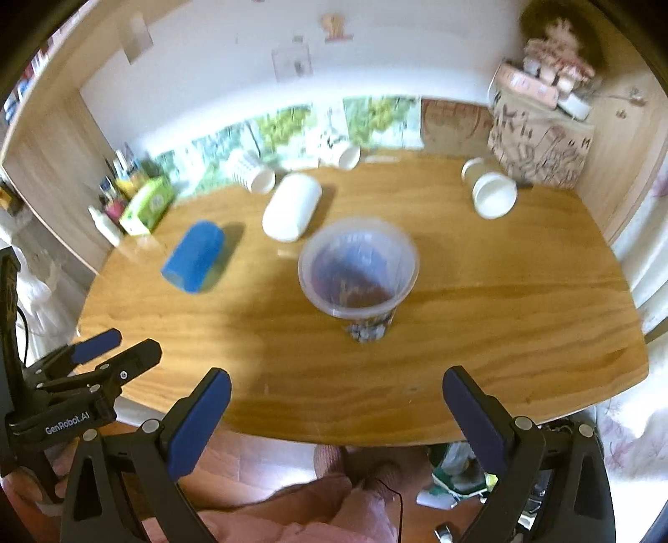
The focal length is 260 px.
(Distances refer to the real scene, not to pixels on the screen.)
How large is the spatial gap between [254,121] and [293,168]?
0.500ft

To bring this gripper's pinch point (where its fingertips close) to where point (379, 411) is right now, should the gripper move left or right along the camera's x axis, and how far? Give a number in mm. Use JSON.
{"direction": "right", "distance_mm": 40}

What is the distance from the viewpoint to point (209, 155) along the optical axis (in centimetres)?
50.3

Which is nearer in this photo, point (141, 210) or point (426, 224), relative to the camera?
point (426, 224)

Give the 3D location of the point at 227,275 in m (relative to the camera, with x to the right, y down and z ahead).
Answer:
(-0.160, -0.028, 0.347)

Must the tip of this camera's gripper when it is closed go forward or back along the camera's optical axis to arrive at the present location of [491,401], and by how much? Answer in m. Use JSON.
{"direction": "back", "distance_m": 0.051}

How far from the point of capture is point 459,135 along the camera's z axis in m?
0.436

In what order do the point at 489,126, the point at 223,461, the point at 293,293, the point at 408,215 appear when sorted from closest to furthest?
1. the point at 293,293
2. the point at 408,215
3. the point at 489,126
4. the point at 223,461

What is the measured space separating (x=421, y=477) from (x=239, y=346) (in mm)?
843

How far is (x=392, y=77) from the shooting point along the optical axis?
345mm

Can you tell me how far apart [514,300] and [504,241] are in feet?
0.310

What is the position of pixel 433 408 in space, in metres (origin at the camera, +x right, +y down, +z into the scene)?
(0.095, 0.113, 0.226)

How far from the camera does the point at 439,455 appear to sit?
0.560m

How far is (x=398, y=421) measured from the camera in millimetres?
226

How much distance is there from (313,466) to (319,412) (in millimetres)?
803

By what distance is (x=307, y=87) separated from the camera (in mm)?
375

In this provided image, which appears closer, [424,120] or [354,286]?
[354,286]

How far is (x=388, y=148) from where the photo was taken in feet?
1.476

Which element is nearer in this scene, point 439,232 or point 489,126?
point 439,232

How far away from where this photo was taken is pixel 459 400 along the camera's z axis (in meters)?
0.093

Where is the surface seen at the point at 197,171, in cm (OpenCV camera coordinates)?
(-36.2, -31.8, 53.8)

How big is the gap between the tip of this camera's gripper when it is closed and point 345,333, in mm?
150

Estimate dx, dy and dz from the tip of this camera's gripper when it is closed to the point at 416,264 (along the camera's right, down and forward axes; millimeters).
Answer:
(54, -57, 44)

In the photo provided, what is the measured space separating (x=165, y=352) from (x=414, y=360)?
1.080 feet

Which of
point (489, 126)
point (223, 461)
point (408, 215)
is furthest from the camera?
point (223, 461)

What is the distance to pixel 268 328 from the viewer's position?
0.297 metres

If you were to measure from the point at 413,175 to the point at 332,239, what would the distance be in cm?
28.1
